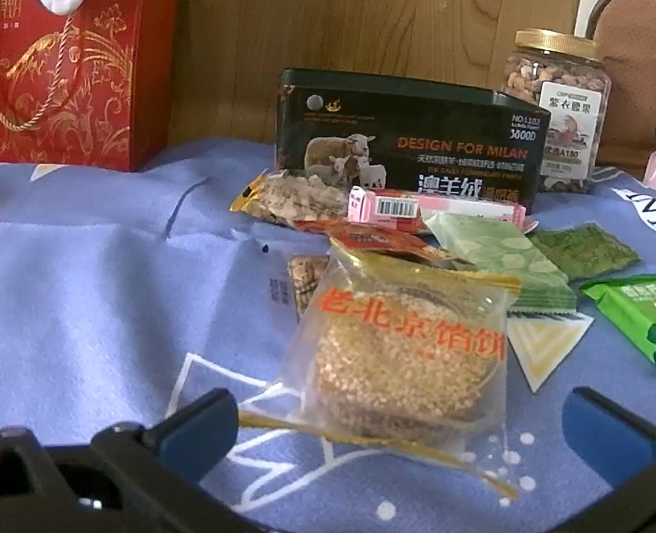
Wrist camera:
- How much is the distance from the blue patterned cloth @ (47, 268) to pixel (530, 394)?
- 25.8 centimetres
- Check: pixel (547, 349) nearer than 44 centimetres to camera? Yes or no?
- Yes
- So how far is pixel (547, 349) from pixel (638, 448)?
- 14.6 centimetres
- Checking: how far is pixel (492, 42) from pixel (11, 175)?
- 48.0 centimetres
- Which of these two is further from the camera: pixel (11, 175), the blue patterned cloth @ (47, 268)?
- Pixel (11, 175)
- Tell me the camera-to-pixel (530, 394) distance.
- 20.1 centimetres
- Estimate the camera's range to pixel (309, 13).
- 47.9 centimetres
